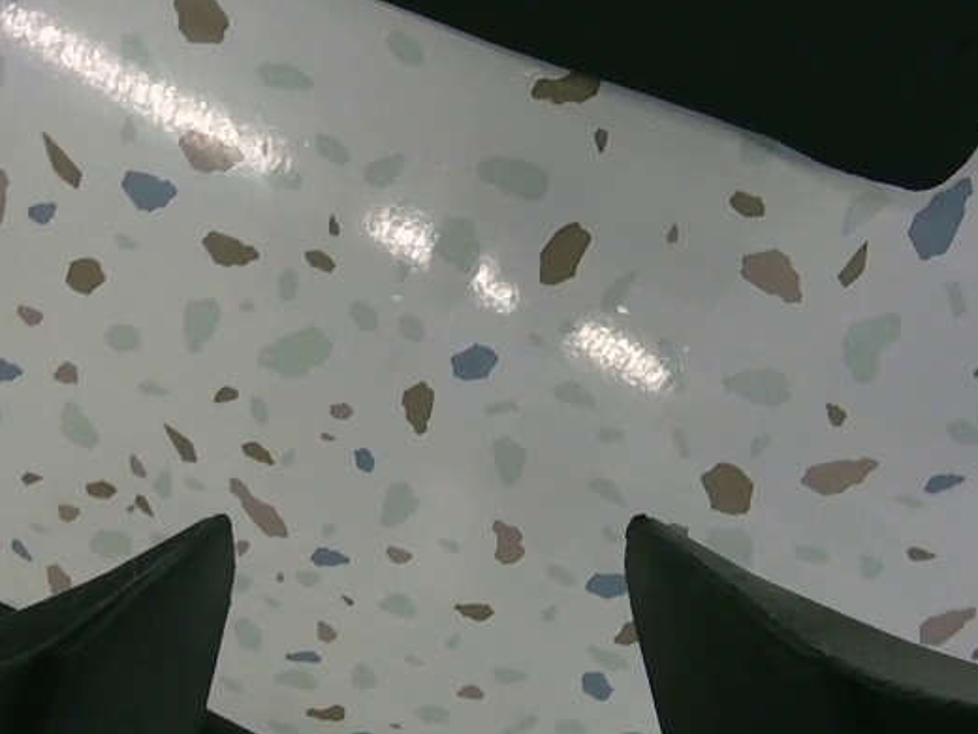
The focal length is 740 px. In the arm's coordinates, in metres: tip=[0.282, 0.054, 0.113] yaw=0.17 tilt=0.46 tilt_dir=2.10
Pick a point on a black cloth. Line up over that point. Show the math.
Black cloth: pixel (881, 79)
Spot straight below the gripper: (488, 357)
Offset right in the picture: about 0.101 m
Offset up in the picture: about 0.083 m
Picture right, in the arm's axes = (cos(yaw), sin(yaw)) = (cos(0.17), sin(0.17)) = (0.986, 0.169)
Picture up, in the arm's axes = (-sin(yaw), cos(yaw)) = (-0.169, 0.986)
Move = offset right * picture right + offset up * picture up = 0.101 * (0.986, 0.169) + 0.083 * (-0.169, 0.986) = (0.086, 0.099) m
Goal = tip + move = (0.282, 0.054) + (0.086, 0.099) = (0.368, 0.153) m
Distance to move = sqrt(0.086^2 + 0.099^2) = 0.131 m
Lined up before moving (within 0.02 m)? 0.131 >= 0.02, so no
